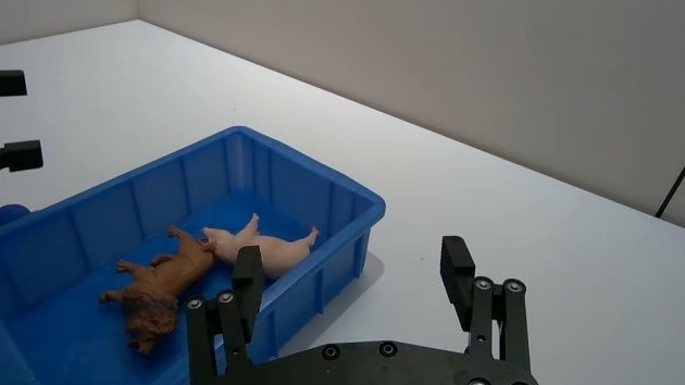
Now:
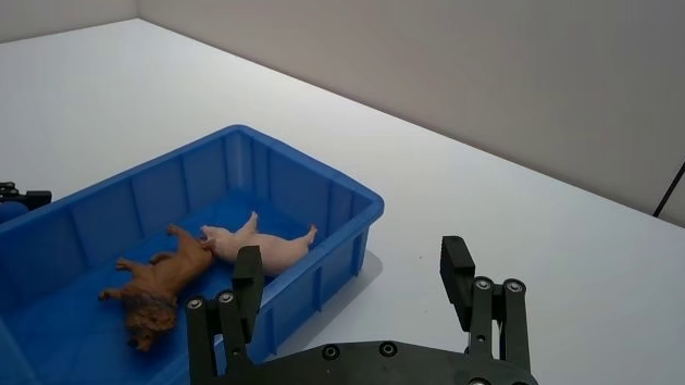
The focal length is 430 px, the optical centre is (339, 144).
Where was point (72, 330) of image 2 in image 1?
[73, 332]
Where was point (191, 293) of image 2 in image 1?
[192, 294]
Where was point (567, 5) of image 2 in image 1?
[568, 6]
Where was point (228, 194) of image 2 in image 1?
[229, 195]
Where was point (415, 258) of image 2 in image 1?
[417, 259]
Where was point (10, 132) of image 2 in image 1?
[11, 133]
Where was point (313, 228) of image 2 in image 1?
[314, 230]
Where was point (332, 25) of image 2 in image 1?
[332, 26]
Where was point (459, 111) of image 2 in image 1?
[460, 112]
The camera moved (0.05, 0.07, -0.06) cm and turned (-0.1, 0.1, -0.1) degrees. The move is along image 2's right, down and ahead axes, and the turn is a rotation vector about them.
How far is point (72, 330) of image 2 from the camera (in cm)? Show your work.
In image 1: (73, 332)
Lens distortion: small
With the camera's turn undone = (73, 332) rotated by (0.1, -0.1, 0.1) degrees = (72, 331)
Shift in y = 331 - 330 = 1 px, too small to triangulate
Depth by eye ~ 30.0 cm
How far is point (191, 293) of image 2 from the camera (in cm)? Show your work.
In image 1: (192, 294)
Lens distortion: small
With the camera's turn undone = (192, 294) rotated by (0.1, -0.1, 0.1) degrees = (191, 293)
Shift in x = 191 - 191 = 0 px, too small to triangulate
Depth by eye ~ 33.2 cm
